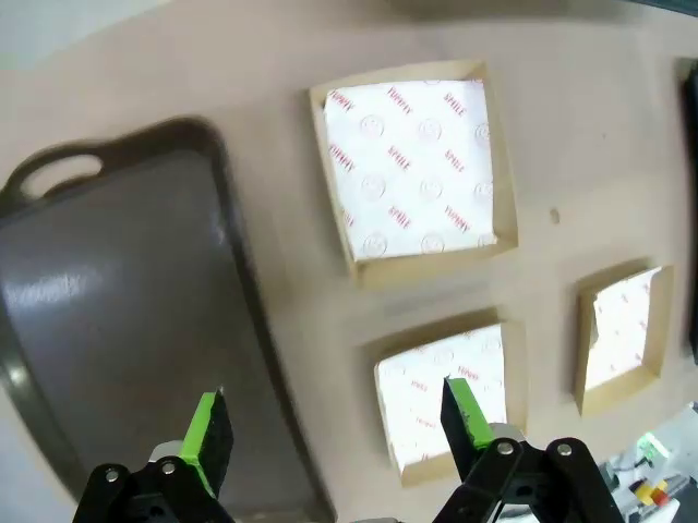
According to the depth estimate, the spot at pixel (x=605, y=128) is 29.8 centimeters from the camera.
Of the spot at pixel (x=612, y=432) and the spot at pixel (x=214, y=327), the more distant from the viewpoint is the spot at pixel (x=612, y=432).
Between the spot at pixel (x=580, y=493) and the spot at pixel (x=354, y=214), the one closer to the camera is the spot at pixel (x=580, y=493).
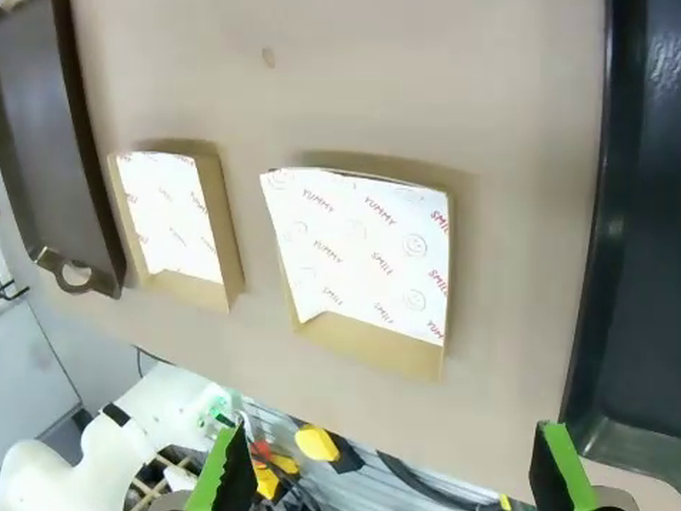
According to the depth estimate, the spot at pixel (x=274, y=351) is 48.7 centimeters from the camera.
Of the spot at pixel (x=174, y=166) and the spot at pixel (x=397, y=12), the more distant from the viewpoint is the spot at pixel (x=174, y=166).
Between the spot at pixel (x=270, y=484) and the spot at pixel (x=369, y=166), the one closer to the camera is the spot at pixel (x=369, y=166).
